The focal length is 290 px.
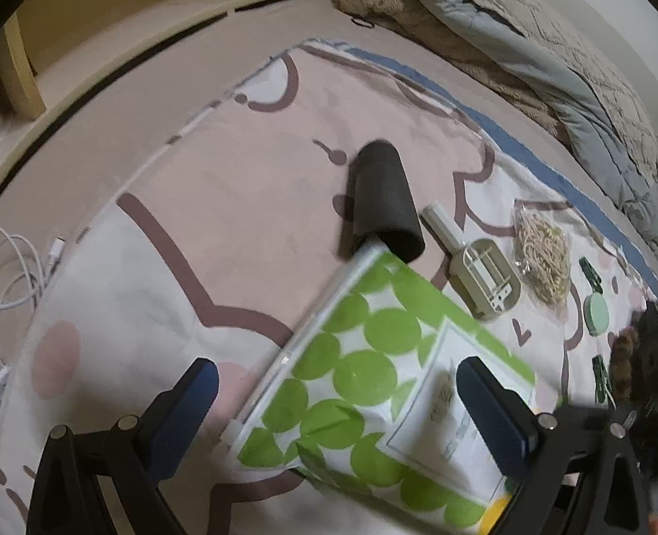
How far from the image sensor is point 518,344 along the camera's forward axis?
193mm

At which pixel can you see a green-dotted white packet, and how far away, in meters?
(377, 375), 0.110 meters

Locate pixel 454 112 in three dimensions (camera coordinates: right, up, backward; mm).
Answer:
(141, 178, -272)

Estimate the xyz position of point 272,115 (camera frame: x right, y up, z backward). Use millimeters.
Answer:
(-48, 128, -216)

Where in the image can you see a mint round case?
(596, 314)

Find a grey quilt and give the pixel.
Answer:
(598, 74)

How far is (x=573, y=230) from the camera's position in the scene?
0.260 metres

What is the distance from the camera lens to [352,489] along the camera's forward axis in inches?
3.85

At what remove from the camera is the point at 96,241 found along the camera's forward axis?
0.125m

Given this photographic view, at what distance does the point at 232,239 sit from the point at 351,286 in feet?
0.252

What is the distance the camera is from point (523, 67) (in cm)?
35.7

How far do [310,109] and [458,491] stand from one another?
0.953ft

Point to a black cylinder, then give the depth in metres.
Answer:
[384, 201], 0.170 metres

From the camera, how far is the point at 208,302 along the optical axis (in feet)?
0.470

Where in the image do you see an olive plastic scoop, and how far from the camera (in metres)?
(485, 276), 0.195 metres

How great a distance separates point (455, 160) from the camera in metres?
0.263

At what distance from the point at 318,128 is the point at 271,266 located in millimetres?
137

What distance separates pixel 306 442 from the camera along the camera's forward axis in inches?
4.01

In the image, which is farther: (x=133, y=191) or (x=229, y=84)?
(x=229, y=84)

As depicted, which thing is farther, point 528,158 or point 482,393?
point 528,158

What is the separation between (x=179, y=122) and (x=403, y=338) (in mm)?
232

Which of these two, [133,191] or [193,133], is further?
[193,133]

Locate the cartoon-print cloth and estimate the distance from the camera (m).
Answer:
[151, 257], 0.139 m
